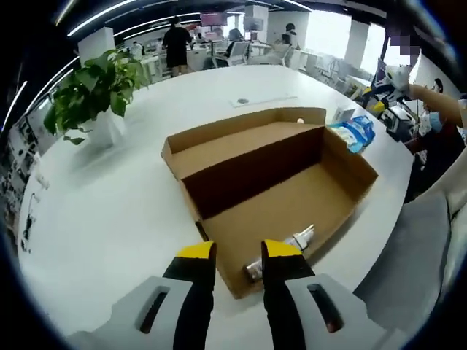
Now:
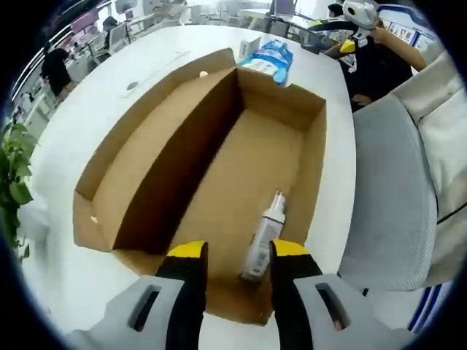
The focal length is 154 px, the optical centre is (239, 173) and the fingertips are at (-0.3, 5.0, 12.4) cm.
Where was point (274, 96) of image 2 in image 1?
[344, 159]
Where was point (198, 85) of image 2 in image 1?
[290, 127]
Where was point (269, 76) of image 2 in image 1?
[345, 143]
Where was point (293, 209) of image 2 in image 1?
[316, 241]
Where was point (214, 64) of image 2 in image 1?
[310, 117]
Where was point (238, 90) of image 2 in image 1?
[319, 144]
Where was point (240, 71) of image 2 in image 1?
[326, 131]
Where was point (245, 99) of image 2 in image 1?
[321, 154]
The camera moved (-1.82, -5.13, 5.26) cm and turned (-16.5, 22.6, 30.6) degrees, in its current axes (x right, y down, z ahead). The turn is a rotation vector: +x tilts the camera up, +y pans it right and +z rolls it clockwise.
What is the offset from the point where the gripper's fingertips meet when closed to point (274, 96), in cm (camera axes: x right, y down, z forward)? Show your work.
In image 1: (344, 159)
Lens distortion: too large to triangulate
Depth ~ 22.7 cm
Right of the camera ~ 5.9 cm
Down from the camera ~ -12.7 cm
Offset = (right, down, depth) - fingertips = (5.9, -12.7, 22.7) - (-0.3, 5.0, 12.4) = (6.2, -17.7, 10.3) cm
Between the fingers? no
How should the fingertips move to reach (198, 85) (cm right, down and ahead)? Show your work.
In image 1: (290, 127)
Lens distortion: too large to triangulate
Depth ~ 21.0 cm
Right of the camera ~ -6.4 cm
Down from the camera ~ -13.9 cm
Offset = (right, down, depth) - fingertips = (-6.4, -13.9, 21.0) - (-0.3, 5.0, 12.4) = (-6.1, -18.9, 8.6) cm
Between the fingers? no
